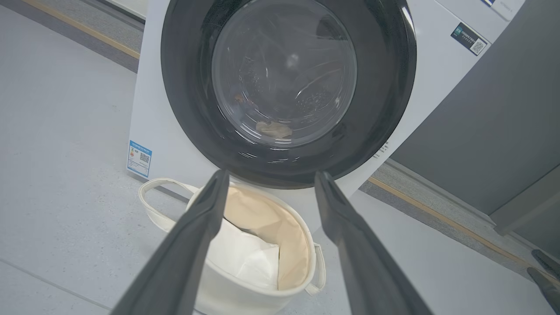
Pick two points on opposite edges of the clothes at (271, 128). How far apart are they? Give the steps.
Actual size ≈ 9.7 cm
Edges: (256, 125), (291, 134)
Size in pixels = sqrt((291 - 256)^2 + (134 - 125)^2) = 36 px
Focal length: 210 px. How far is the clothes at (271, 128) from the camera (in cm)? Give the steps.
Depth = focal length * actual size / size in pixels = 210 * 9.7 / 36 = 56.6 cm
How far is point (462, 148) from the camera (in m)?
1.482
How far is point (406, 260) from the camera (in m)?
1.074
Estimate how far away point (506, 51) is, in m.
1.156
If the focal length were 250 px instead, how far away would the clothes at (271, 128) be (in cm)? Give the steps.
Depth = focal length * actual size / size in pixels = 250 * 9.7 / 36 = 67.4 cm
